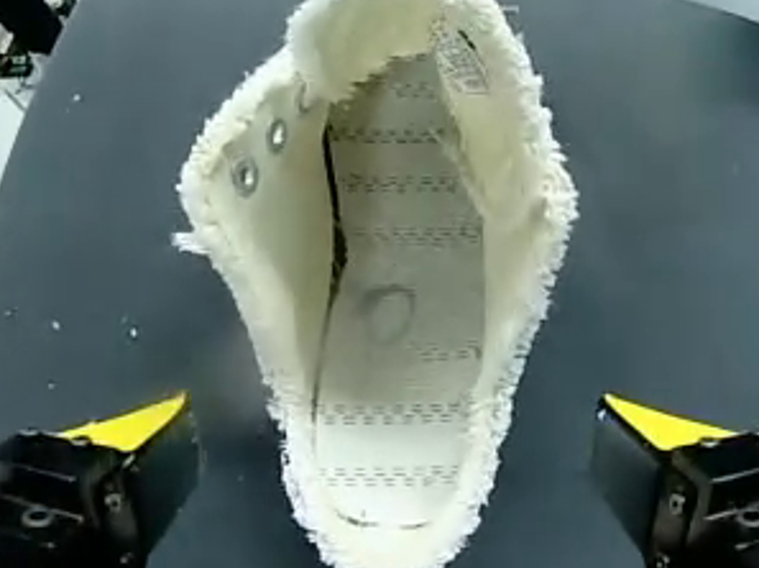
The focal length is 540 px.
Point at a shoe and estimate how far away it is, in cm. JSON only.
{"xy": [384, 277], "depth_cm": 21.4}
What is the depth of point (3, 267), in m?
0.213
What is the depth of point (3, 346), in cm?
19.9
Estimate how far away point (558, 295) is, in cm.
22.5
